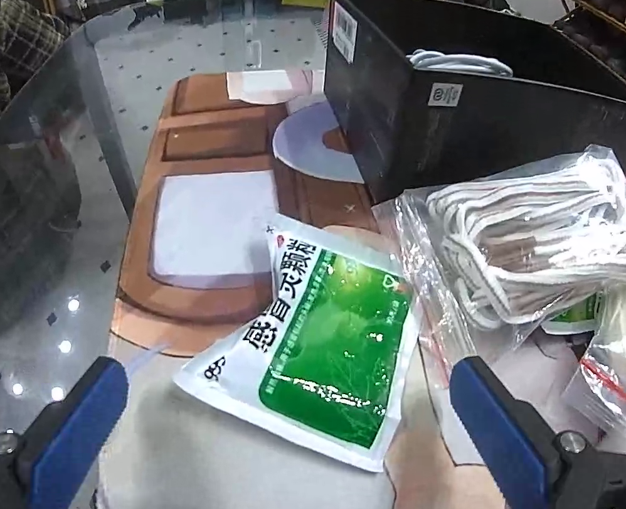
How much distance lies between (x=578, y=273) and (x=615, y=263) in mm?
22

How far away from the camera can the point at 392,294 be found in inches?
5.69

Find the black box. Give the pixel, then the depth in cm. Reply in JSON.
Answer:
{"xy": [468, 107], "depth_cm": 13.3}

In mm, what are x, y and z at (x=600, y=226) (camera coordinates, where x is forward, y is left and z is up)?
(124, -117, 10)

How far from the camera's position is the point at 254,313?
0.464 ft

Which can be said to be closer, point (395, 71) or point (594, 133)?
point (395, 71)

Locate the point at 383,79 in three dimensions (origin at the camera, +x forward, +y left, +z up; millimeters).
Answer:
(143, -29, 70)

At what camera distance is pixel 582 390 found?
0.335 feet

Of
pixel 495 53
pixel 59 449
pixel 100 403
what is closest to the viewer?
pixel 59 449

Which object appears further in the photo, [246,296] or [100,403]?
[246,296]

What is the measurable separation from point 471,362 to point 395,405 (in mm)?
34

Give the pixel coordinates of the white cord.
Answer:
(459, 61)

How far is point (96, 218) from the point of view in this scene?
0.551 feet

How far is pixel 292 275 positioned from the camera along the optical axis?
0.133 metres

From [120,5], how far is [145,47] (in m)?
1.774

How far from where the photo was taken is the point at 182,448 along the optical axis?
108 mm

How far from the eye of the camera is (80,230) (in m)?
0.163

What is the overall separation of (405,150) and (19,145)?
10.07 inches

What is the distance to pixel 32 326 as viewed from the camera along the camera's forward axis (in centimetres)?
13.0
